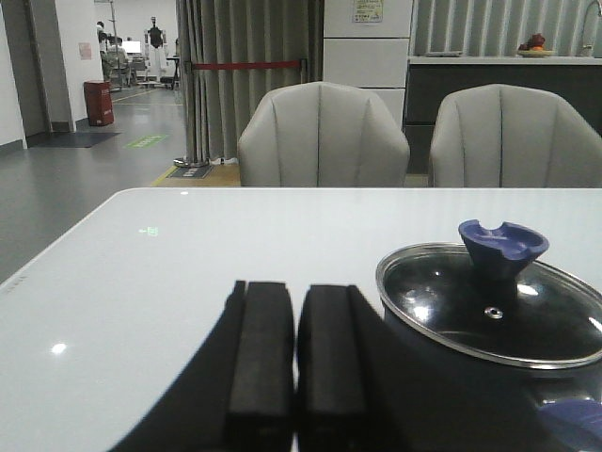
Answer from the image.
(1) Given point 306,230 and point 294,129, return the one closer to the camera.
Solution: Point 306,230 is closer.
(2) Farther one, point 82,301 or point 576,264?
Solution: Point 576,264 is further away.
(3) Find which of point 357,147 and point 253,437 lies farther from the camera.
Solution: Point 357,147 is further away.
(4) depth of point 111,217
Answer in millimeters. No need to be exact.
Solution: About 748 millimetres.
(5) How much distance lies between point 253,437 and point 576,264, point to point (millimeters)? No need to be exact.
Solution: About 646 millimetres, straight-line.
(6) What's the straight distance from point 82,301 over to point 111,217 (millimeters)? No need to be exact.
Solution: Somewhere around 261 millimetres.
